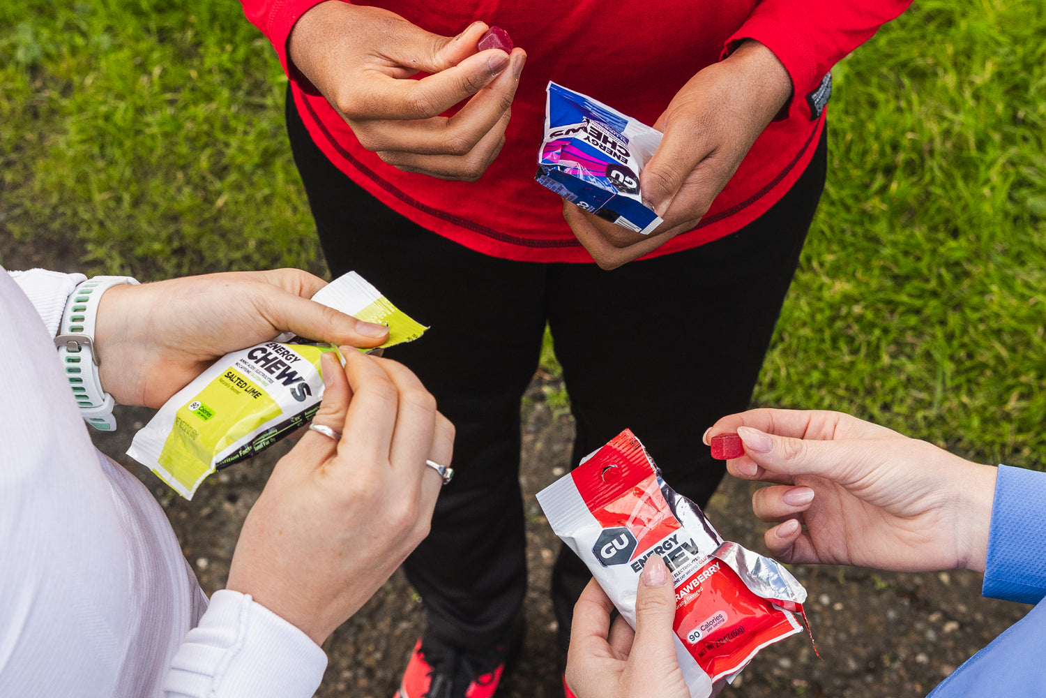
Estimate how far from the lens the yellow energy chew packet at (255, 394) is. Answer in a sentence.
The estimated depth of the yellow energy chew packet at (255, 394) from the camera is 46.9 cm.
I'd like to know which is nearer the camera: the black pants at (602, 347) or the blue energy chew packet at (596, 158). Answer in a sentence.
Checking the black pants at (602, 347) against the blue energy chew packet at (596, 158), the one with less depth is the blue energy chew packet.
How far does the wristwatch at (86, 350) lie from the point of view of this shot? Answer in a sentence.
Seen from the camera, the wristwatch at (86, 350) lies at a depth of 46.1 cm.
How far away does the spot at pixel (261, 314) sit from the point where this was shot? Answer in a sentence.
The spot at pixel (261, 314) lies at roughly 48.4 cm from the camera.
